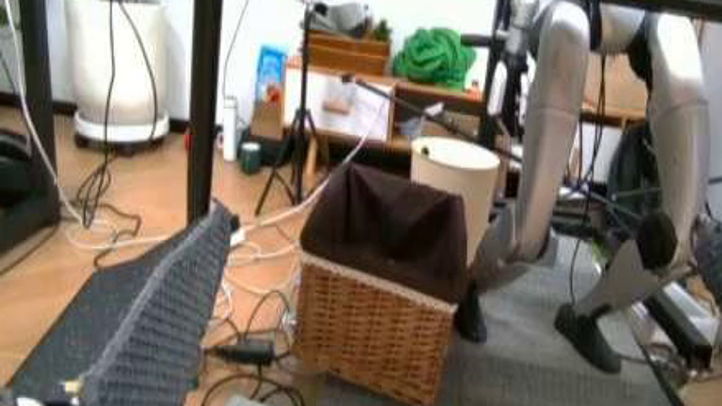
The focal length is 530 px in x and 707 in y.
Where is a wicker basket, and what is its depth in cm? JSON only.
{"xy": [369, 329], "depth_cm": 102.7}
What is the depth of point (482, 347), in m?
1.26
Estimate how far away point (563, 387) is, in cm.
117.4
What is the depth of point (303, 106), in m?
2.07
